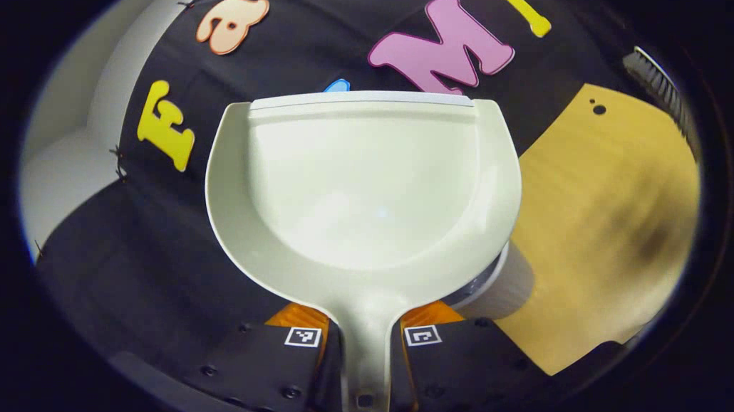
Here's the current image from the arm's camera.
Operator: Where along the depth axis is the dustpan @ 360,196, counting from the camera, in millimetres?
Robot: 158 mm.
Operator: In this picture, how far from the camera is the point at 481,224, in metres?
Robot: 0.141 m.
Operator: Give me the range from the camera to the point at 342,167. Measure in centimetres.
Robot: 15.6 cm.
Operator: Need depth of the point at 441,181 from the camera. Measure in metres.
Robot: 0.157 m.
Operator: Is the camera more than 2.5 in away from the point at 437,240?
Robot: Yep.
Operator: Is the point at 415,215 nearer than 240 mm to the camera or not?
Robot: Yep.
